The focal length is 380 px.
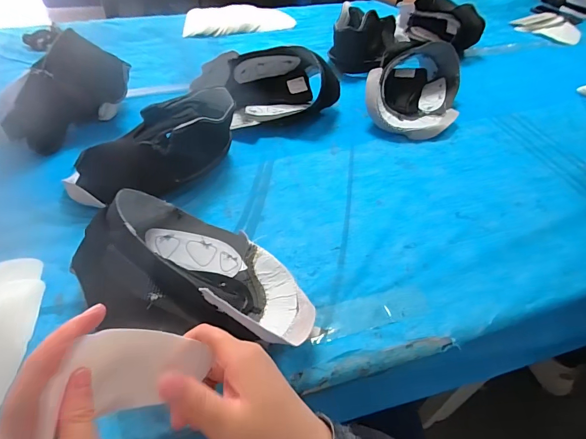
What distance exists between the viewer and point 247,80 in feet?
2.659

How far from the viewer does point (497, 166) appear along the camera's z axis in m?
0.693

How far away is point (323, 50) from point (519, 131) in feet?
1.812

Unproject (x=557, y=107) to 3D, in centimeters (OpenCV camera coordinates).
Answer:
(59.5, -25.3, 82.2)

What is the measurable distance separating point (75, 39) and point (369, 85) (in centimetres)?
54.5

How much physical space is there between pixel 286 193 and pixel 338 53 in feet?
1.671

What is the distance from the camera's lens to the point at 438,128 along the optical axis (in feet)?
2.442

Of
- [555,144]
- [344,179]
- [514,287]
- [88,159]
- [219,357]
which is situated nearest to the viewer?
[219,357]

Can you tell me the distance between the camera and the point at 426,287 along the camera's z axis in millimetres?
516

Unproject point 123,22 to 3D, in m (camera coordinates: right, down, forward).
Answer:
(-0.505, -0.590, 1.147)

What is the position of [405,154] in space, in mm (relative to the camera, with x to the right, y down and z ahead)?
(218, -125, 721)

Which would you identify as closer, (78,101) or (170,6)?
(78,101)

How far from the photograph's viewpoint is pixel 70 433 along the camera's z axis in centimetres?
23.3

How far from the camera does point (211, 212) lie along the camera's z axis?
2.007 feet

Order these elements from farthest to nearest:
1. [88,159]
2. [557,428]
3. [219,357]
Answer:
[557,428], [88,159], [219,357]

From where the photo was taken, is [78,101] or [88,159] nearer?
[88,159]

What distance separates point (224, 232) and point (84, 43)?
18.12 inches

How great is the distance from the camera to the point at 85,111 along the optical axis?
0.727m

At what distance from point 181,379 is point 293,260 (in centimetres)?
32.5

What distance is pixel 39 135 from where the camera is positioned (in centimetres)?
67.0

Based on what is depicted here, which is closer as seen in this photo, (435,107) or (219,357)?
(219,357)

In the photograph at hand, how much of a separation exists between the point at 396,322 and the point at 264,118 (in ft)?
1.592

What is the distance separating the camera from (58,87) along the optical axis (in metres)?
0.676
